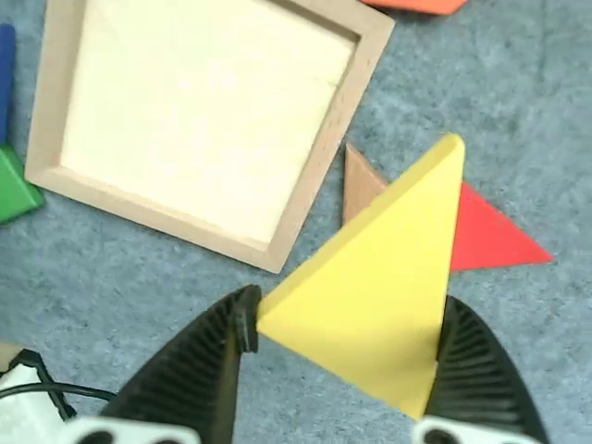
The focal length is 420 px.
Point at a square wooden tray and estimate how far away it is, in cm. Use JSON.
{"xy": [318, 179], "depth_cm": 18.1}
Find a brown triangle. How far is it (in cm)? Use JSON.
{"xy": [360, 179], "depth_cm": 18.0}
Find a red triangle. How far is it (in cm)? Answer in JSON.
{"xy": [489, 240], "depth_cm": 19.2}
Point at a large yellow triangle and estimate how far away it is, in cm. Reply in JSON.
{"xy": [379, 305], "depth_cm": 10.6}
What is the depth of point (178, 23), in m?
0.162
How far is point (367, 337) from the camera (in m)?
0.111
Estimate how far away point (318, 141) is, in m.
0.173
